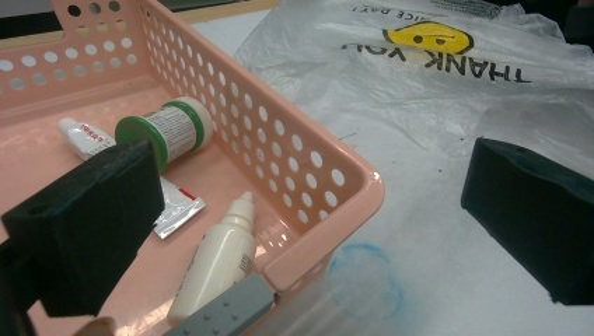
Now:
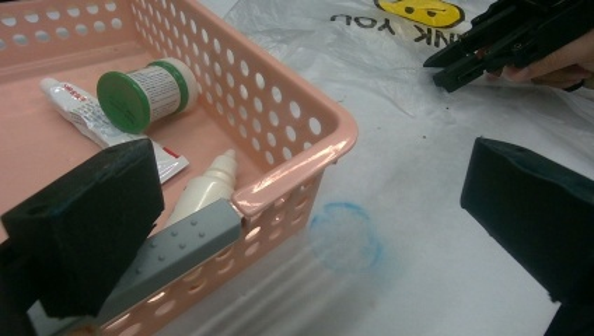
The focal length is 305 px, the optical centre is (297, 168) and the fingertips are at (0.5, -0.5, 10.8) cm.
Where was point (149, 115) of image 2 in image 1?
[166, 158]
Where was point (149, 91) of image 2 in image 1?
[166, 134]
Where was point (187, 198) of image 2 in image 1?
[206, 248]
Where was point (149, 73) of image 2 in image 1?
[166, 115]
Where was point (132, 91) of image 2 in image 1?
[150, 135]
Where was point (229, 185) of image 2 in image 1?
[248, 232]
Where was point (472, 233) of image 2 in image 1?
[497, 276]
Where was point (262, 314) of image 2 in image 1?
out of view
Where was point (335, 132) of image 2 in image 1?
[362, 190]
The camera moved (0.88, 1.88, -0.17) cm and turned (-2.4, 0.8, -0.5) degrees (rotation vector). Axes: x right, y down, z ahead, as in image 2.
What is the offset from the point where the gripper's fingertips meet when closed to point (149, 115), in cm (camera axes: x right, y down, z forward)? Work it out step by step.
Match in image 1: (166, 158)
Lens distortion: small
Corrected for the turn = (166, 158) rotated by (2.4, -0.8, 0.5) degrees = (161, 144)
Disparity in y = 144 − 115 = 29 px
Pixels from centre = 144 − 168 = -24 px
Depth = (focal length × move down − pixels from centre × move ahead) ÷ disparity = (305 × 1.88 − (-24) × (-0.17)) ÷ 29 = (573.4 − 4.08) ÷ 29 = 569.32 ÷ 29 = 19.6 cm
Right of the camera = (x − centre x) × depth ÷ focal length = (149 − 297) × 19.6 ÷ 305 = -9.5 cm
Down from the camera = (y − centre y) × depth ÷ focal length = (115 − 168) × 19.6 ÷ 305 = -3.4 cm
Offset = (right, down, depth) − fingertips = (-9.5, -3.4, 19.6) − (0.5, -0.5, 10.8) = (-10.0, -2.9, 8.8) cm
Would closing now pinch that exact spot? no
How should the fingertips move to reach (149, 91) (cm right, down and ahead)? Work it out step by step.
Match in image 1: (166, 134)
Lens distortion: small
Corrected for the turn = (166, 134) rotated by (2.4, -0.8, 0.5) degrees = (161, 120)
Disparity in y = 120 − 91 = 29 px
Pixels from centre = 120 − 168 = -48 px
Depth = (focal length × move down − pixels from centre × move ahead) ÷ disparity = (305 × 1.88 − (-48) × (-0.17)) ÷ 29 = (573.4 − 8.16) ÷ 29 = 565.24 ÷ 29 = 19.5 cm
Right of the camera ≈ -9.6 cm
Down from the camera ≈ -5.0 cm
Offset = (right, down, depth) − fingertips = (-9.6, -5.0, 19.5) − (0.5, -0.5, 10.8) = (-10.1, -4.5, 8.7) cm
Would closing now pinch that exact spot? no
